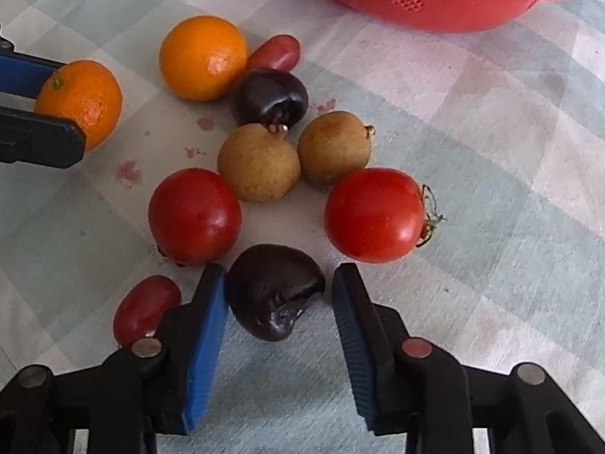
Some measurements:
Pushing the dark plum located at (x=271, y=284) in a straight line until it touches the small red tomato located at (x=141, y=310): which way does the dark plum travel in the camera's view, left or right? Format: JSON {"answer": "left"}
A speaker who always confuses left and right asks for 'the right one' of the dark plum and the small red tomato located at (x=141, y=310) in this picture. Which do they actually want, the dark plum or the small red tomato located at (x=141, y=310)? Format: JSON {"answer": "the small red tomato"}
